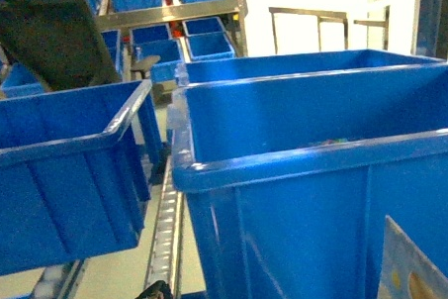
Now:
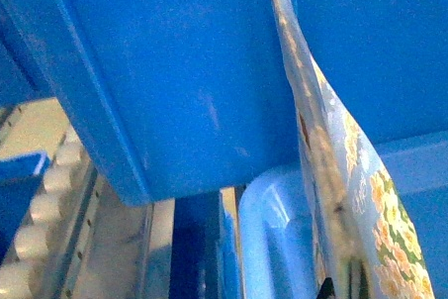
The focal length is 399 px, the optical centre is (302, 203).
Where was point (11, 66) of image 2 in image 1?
[108, 230]
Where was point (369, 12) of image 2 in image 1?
[412, 215]
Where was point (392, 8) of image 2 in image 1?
[425, 212]
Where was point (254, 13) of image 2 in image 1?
[346, 220]
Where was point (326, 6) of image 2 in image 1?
[388, 214]
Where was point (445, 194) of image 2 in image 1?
out of view
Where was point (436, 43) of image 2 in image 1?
out of view
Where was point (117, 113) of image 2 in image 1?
[251, 282]
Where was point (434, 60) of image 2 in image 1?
out of view
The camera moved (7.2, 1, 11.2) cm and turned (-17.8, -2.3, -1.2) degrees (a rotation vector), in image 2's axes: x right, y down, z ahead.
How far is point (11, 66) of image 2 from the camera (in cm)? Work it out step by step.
In image 1: (108, 230)
Lens distortion: small
Corrected for the turn = (108, 230) rotated by (17.8, 2.3, 1.2) degrees = (123, 101)
Disparity in x = 123 - 11 = 112 px
Pixels from centre = 123 - 302 = -179 px
Depth = (focal length * move right - pixels from centre * move ahead) / disparity = (399 * 7.2 - (-179) * 11.2) / 112 = (2872.8 - (-2004.8)) / 112 = 4877.6 / 112 = 43.6 cm
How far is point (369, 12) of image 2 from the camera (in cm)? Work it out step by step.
In image 1: (412, 215)
Lens distortion: small
Corrected for the turn = (412, 215) rotated by (17.8, 2.3, 1.2) degrees = (435, 90)
Disparity in y = 90 - 12 = 78 px
Pixels from centre = 90 - 203 = -113 px
Depth = (focal length * move down - pixels from centre * move ahead) / disparity = (399 * 1 - (-113) * 11.2) / 78 = (399 - (-1265.6)) / 78 = 1664.6 / 78 = 21.3 cm
